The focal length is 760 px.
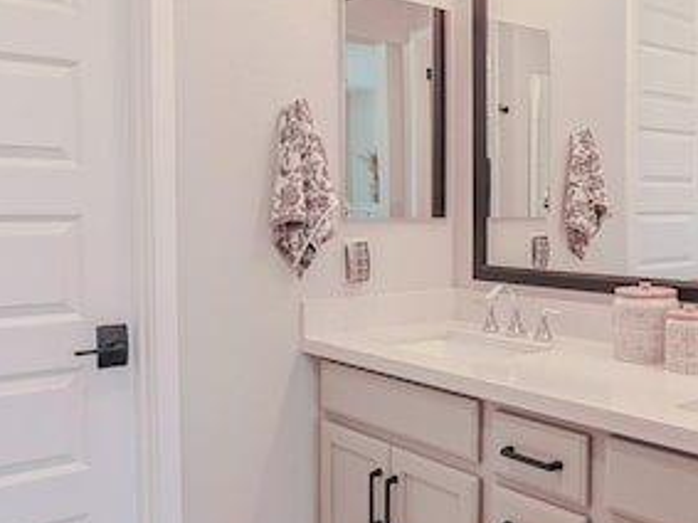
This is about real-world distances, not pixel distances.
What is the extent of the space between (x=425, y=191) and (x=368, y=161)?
0.75 ft

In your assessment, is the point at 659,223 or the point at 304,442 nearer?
the point at 659,223

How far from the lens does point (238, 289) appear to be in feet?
6.82

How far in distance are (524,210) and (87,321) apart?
3.97 ft

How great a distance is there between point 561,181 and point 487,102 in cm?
38

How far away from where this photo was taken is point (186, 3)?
196 centimetres

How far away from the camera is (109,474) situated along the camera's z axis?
6.57 feet

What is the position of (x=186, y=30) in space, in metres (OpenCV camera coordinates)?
(-0.39, -0.57, 1.97)

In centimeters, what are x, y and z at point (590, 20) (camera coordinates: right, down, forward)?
(67, -67, 202)

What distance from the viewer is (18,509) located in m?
1.90

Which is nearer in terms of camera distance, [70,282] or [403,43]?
[70,282]

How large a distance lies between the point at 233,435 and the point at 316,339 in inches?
13.1

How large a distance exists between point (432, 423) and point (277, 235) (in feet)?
2.23

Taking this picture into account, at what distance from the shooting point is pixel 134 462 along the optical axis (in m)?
2.03

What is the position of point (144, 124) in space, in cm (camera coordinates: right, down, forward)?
(-48, -33, 193)

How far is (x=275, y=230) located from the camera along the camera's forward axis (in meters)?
2.11

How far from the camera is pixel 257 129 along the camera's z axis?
82.2 inches

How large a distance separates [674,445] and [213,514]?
4.20 feet

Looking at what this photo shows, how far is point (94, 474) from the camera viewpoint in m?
1.99

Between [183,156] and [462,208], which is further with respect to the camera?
[462,208]

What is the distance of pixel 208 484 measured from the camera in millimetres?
2066
